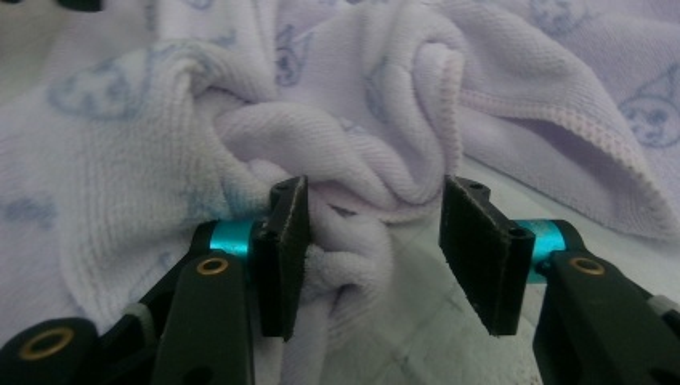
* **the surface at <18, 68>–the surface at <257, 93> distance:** 15 centimetres
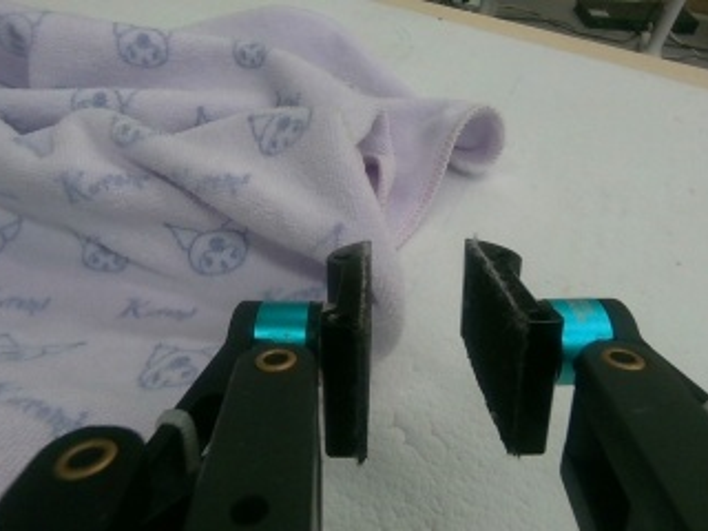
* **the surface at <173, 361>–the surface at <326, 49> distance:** 18 centimetres
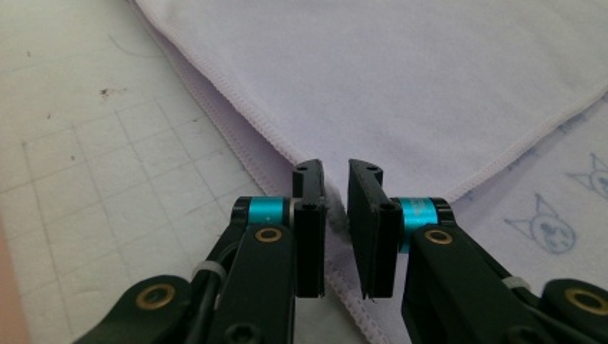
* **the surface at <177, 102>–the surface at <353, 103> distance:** 10 centimetres
